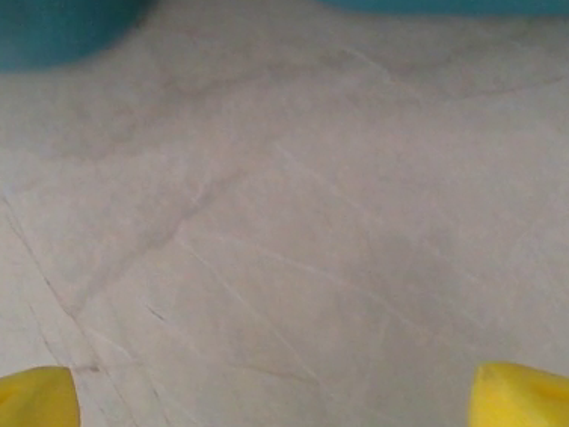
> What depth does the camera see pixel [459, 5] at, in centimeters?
14.3 cm
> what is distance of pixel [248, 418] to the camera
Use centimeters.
15.8 cm
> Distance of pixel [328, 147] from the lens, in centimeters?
16.2 cm
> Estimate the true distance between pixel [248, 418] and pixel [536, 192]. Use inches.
3.7 in
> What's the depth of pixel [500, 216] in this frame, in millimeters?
152 mm
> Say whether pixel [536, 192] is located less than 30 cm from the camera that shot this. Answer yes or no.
yes
